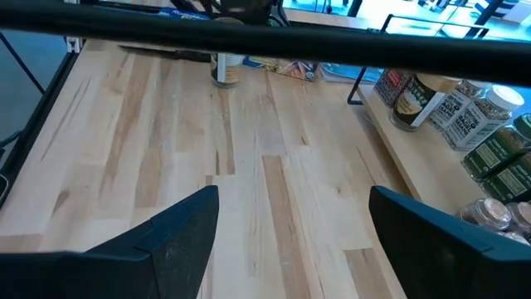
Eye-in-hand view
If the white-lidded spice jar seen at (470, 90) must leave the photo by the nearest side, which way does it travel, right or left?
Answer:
right
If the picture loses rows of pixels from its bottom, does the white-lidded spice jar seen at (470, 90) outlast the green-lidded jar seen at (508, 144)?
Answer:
yes
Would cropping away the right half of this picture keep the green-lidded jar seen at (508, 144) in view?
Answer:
no
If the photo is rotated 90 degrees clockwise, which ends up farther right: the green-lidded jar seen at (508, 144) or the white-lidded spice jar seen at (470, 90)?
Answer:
the white-lidded spice jar
